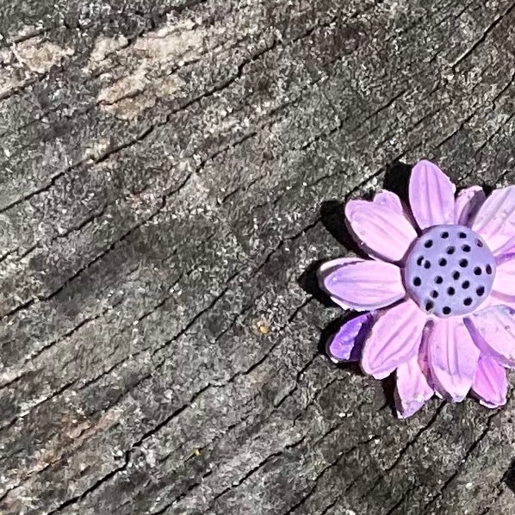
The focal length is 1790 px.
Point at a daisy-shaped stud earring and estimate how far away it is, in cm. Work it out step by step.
Position in the image: (444, 290)
Edge pixels: (397, 411), (512, 184)
Size in pixels = sqrt((512 - 397)^2 + (411 - 184)^2) = 254 px
Actual size ≈ 2.4 cm
Distance = focal length * actual size / size in pixels = 1790 * 2.4 / 254 = 16.9 cm
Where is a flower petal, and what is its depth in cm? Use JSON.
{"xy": [362, 282], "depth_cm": 16.7}
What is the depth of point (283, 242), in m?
0.167
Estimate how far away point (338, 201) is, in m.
0.169
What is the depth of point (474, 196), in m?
0.170
